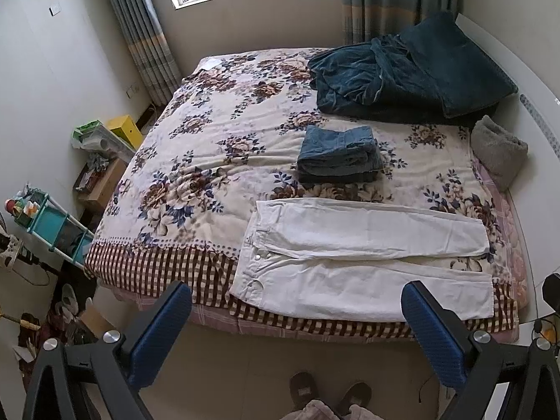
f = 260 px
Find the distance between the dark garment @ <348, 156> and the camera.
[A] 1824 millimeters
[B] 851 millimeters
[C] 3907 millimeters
[B] 851 millimeters
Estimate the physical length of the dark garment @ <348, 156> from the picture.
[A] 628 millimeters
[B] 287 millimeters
[B] 287 millimeters
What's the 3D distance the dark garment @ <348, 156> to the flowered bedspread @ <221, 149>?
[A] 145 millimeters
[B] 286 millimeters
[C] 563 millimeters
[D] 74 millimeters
[C] 563 millimeters
